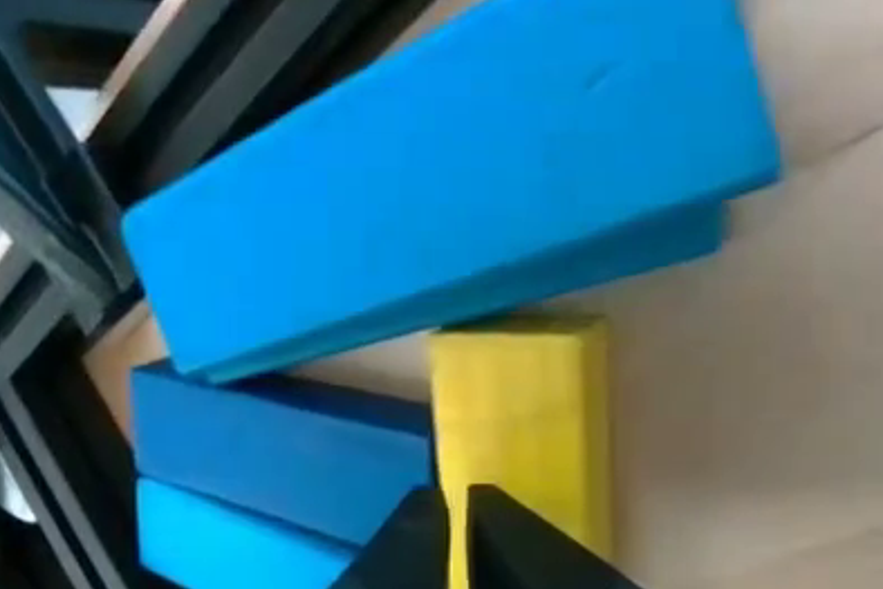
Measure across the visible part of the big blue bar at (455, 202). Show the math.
Physical size ≈ 3.7 cm
Edges: (413, 44), (485, 315)
Apparent size = √((485 - 413)² + (315 - 44)²) = 280 px
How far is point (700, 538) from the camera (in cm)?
11.2
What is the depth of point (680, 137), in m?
0.072
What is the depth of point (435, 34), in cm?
8.2
